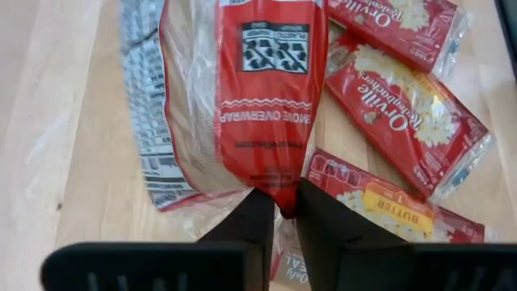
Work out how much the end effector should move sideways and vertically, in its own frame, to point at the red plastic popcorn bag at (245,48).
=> 1.6 centimeters to the left, then 5.7 centimeters up.
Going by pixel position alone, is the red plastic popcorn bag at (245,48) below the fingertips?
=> No.
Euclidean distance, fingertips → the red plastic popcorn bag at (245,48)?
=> 6.1 centimeters.
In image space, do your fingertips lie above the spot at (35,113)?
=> No.
